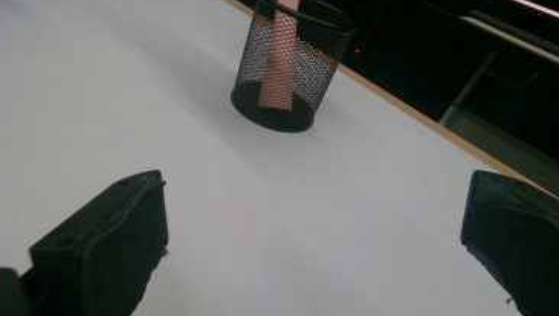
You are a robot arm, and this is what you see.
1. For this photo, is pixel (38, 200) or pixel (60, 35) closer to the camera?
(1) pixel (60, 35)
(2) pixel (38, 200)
(2) pixel (38, 200)
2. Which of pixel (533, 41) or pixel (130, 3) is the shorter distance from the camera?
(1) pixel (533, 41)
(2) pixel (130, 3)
(2) pixel (130, 3)
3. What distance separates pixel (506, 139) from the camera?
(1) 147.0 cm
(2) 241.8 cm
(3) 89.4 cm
(1) 147.0 cm
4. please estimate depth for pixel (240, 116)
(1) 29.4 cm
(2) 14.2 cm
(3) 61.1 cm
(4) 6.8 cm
(1) 29.4 cm
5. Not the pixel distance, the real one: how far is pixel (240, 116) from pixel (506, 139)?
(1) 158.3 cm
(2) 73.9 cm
(1) 158.3 cm
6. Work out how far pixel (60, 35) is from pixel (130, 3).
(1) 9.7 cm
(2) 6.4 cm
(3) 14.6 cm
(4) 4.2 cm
(3) 14.6 cm
